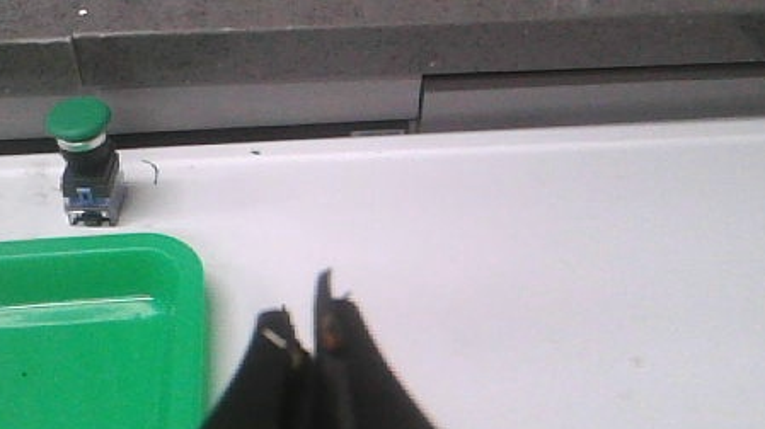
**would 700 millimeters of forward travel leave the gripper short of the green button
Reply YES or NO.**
NO.

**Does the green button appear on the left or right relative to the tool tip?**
left

